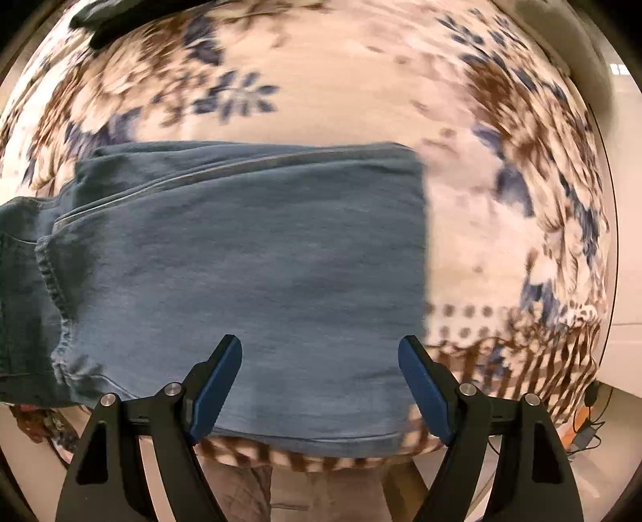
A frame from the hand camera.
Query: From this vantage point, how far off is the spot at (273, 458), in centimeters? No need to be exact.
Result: 21 centimeters
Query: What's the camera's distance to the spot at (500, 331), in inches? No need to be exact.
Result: 8 inches
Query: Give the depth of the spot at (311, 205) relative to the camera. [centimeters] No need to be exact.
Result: 19 centimeters
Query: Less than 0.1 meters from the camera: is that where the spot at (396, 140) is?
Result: Nope
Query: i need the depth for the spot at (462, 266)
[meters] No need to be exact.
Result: 0.20 meters
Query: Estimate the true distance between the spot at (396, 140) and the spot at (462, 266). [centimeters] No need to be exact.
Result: 13 centimeters
